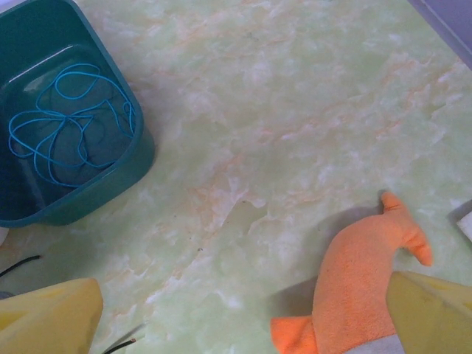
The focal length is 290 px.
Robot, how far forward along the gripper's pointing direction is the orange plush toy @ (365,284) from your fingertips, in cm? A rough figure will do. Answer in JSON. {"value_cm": 8}
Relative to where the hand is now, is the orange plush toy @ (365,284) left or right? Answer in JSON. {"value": "right"}
